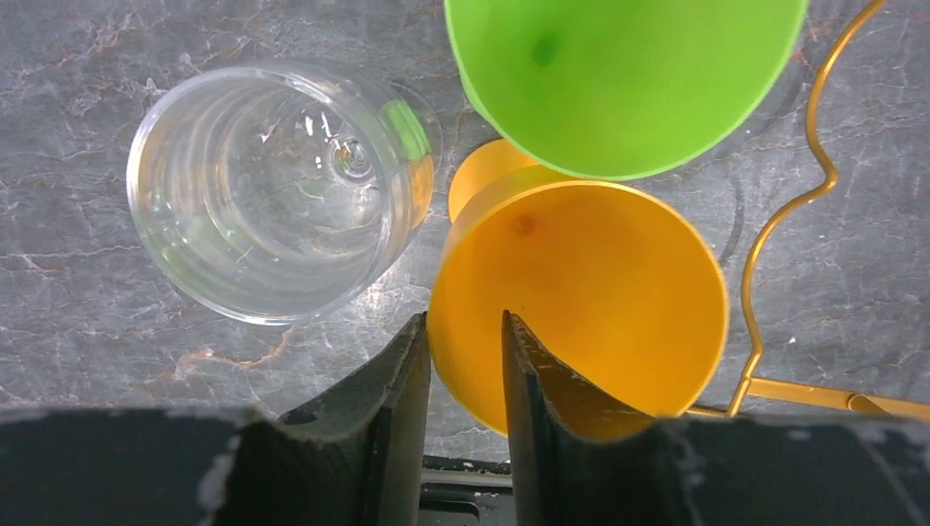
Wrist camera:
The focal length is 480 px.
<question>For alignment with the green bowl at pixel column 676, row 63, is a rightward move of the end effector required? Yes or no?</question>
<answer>Yes</answer>
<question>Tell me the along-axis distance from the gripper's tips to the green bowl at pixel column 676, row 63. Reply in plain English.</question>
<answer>The approach depth from the fingertips to the green bowl at pixel column 676, row 63 is about 54 millimetres.</answer>
